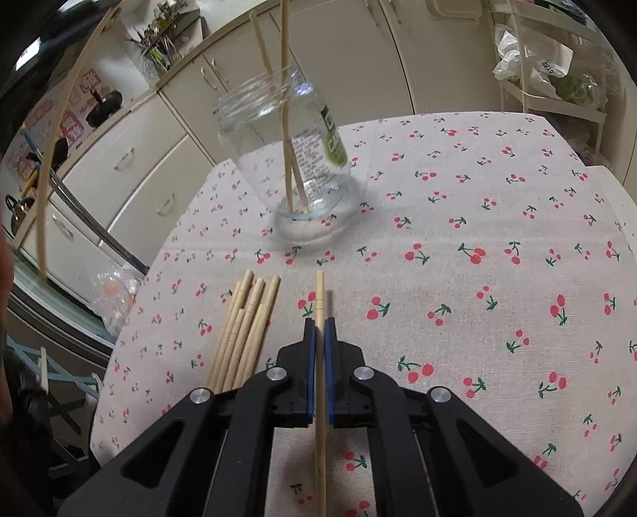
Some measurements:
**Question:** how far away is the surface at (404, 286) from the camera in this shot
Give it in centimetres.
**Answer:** 13.8 cm

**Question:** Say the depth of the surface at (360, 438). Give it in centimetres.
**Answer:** 9.8 cm

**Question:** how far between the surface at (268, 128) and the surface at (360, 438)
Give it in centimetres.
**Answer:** 18.4 cm

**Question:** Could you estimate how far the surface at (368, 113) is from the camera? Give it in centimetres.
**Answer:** 81.7 cm

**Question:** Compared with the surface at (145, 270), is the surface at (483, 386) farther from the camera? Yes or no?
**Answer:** No

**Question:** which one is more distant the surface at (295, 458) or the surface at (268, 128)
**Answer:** The surface at (268, 128)

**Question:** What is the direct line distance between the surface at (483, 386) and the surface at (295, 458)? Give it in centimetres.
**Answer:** 10.3 cm

